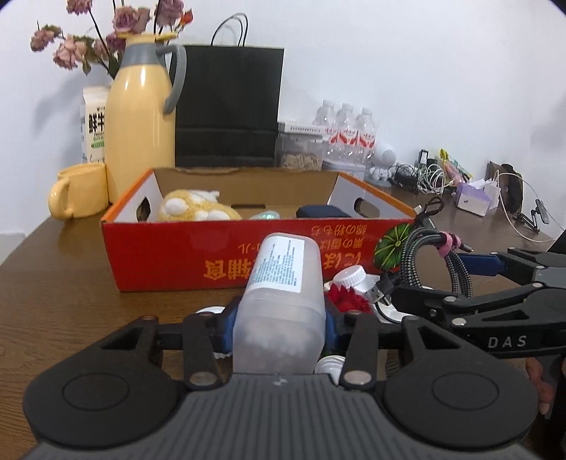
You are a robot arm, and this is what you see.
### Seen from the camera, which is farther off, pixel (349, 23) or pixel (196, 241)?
pixel (349, 23)

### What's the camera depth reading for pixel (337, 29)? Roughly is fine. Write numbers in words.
fifty-eight centimetres

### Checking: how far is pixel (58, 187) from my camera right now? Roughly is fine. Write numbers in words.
twenty-nine centimetres

